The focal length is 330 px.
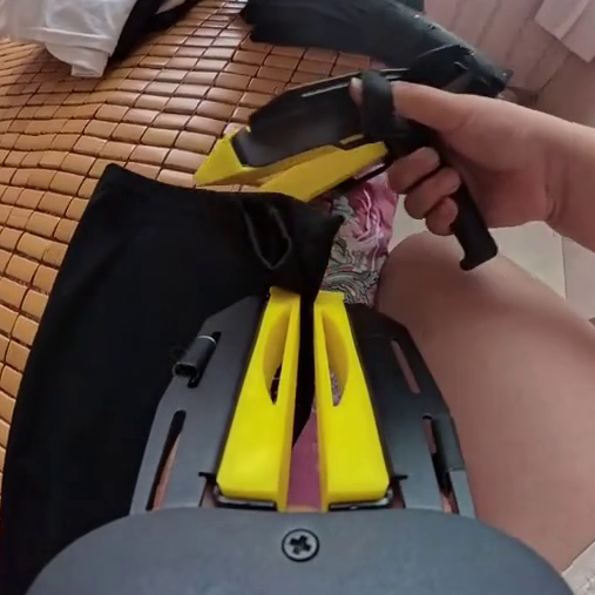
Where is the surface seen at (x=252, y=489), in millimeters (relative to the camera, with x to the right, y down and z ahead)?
(-9, 39, 61)

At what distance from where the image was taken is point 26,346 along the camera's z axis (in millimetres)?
270

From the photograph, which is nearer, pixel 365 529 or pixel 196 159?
pixel 365 529

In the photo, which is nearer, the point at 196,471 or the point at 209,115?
the point at 196,471

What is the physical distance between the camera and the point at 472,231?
7.53 inches

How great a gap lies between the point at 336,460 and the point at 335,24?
506mm

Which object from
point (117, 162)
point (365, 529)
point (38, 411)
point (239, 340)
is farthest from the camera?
point (117, 162)

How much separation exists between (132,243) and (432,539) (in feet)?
1.057

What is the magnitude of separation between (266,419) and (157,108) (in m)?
0.435

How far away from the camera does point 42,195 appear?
0.324 m

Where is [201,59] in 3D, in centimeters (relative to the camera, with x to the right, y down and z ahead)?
(-14.7, -34.8, 40.0)

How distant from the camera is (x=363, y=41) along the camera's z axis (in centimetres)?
37.4

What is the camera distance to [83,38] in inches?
13.05

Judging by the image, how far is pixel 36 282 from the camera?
0.290 meters

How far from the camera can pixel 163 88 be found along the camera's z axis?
37.9 centimetres

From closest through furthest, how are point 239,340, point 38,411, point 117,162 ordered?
point 239,340, point 38,411, point 117,162

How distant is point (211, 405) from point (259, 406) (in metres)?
0.012

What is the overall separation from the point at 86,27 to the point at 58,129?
16.4 centimetres

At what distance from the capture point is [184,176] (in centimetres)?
33.5

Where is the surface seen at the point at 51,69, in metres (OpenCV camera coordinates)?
(-0.446, -0.396, 0.404)

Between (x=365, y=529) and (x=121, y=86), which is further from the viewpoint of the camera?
(x=121, y=86)

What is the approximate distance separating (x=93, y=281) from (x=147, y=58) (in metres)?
0.376

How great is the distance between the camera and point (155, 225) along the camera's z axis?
0.298m
